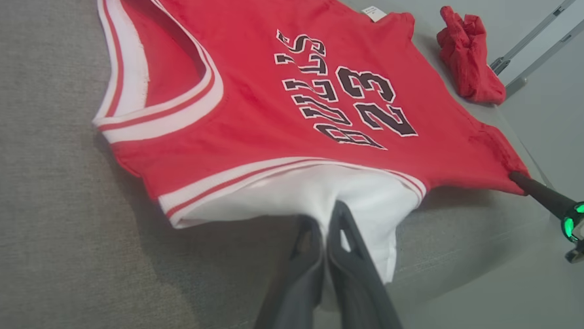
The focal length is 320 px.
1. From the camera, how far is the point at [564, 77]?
That's 43 in.
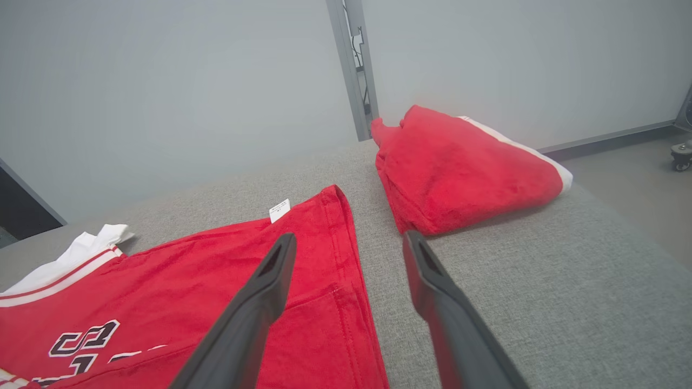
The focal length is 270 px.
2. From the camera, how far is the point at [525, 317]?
That's 7 in.
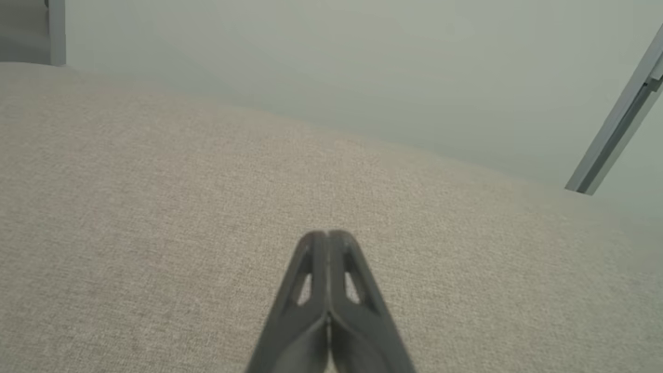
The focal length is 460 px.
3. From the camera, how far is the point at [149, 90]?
That's 19 in.
